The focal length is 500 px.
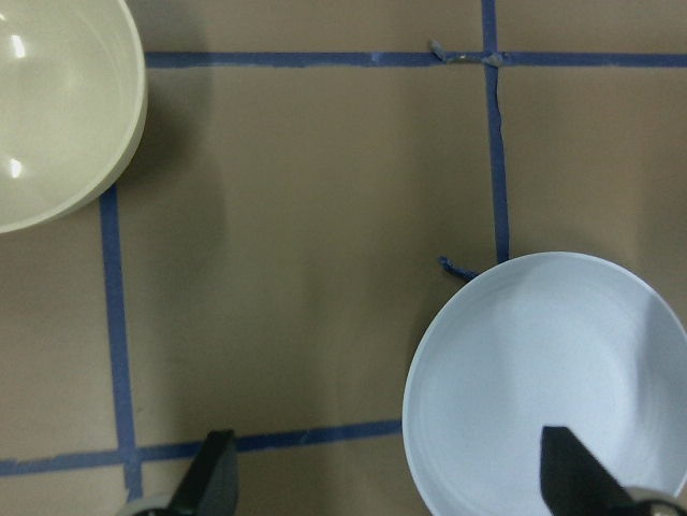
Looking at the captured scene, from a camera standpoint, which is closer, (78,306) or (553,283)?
(78,306)

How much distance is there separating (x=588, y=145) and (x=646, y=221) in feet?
0.224

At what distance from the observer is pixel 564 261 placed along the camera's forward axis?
31.1 centimetres

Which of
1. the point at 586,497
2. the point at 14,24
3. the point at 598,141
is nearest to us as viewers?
the point at 586,497

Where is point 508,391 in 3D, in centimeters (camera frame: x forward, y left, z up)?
(32.8, -10.7, -8.7)

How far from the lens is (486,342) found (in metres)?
0.326

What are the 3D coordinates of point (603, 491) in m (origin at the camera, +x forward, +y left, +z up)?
(0.111, -0.058, -0.052)

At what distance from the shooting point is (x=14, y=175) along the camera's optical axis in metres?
0.276

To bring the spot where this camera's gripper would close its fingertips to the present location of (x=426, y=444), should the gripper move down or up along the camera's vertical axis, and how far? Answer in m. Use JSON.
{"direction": "down", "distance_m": 0.058}

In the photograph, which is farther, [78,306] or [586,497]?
[78,306]

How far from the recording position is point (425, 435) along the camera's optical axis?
31.1 centimetres

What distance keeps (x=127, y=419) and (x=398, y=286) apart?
0.601 ft

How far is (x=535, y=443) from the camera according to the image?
0.331m

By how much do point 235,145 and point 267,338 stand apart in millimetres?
120

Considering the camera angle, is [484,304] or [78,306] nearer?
[78,306]

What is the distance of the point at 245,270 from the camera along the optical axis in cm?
30.6

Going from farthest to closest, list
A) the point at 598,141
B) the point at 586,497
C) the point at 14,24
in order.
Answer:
the point at 598,141 → the point at 14,24 → the point at 586,497

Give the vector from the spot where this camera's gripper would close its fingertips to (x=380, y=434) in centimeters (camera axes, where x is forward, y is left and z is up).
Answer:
(15.8, -0.9, -5.4)

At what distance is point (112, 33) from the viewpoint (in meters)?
0.252

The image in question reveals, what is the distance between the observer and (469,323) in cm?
32.0

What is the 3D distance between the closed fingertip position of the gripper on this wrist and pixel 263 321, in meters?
0.161

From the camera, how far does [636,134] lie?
13.65 inches

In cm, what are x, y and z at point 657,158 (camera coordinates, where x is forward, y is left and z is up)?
(34.9, -21.9, 7.1)

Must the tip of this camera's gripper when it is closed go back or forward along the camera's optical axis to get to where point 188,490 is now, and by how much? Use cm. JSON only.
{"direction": "back", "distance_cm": 4.7}

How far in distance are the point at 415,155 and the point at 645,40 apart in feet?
0.618

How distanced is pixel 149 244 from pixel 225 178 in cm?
6.0
